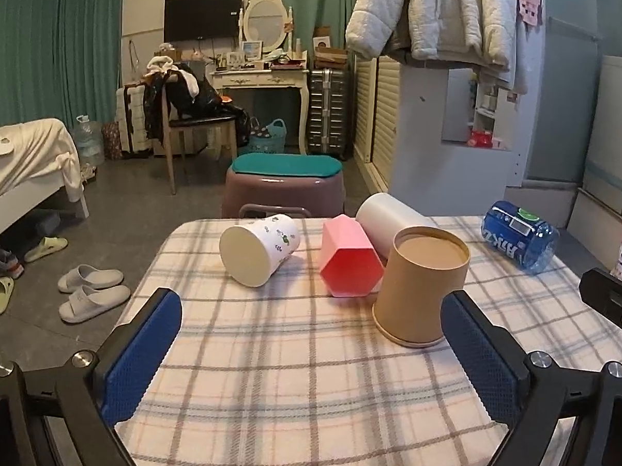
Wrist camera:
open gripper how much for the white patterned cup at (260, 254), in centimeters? 6.2 centimeters
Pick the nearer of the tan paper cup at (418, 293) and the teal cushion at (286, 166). The tan paper cup
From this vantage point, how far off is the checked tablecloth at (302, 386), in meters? 0.227 meters
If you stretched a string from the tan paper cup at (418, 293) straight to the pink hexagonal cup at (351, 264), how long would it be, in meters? 0.086 meters
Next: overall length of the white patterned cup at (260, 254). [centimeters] 9.8 centimeters
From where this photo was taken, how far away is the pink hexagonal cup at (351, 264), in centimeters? 31.7 centimeters
